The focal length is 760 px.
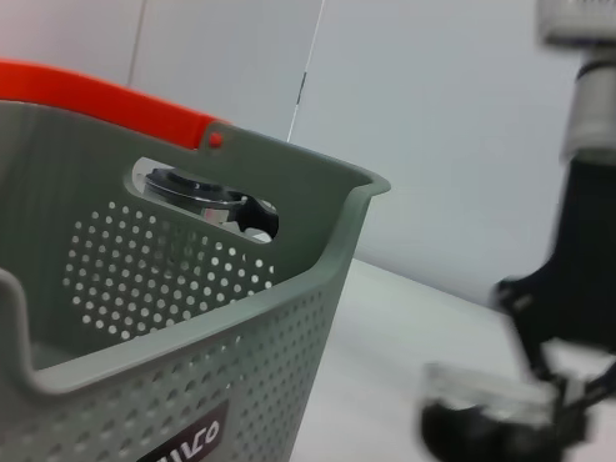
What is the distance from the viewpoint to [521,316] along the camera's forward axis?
412 millimetres

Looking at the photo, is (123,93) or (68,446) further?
(123,93)

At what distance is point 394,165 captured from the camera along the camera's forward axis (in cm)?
97.1

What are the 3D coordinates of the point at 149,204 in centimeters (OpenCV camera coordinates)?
(-10.2, -1.7, 49.1)

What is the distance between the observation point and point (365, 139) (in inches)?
38.69

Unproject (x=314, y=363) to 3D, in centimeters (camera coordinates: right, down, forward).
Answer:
(0.3, 7.0, 39.9)

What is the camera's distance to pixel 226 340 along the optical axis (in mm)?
277

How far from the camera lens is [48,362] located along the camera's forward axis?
20.00 inches

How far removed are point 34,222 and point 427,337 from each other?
42.1 centimetres

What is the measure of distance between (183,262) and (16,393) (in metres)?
0.298

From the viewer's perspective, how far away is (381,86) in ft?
3.161

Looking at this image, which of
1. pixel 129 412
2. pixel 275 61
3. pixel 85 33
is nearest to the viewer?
pixel 129 412

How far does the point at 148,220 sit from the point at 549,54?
22.69 inches

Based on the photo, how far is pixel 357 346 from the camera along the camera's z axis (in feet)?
2.305

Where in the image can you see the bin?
(106, 347)

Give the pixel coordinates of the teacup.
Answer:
(491, 427)

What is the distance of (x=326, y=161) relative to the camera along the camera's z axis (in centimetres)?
43.1

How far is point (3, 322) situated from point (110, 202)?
335 mm

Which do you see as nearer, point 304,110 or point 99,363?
point 99,363
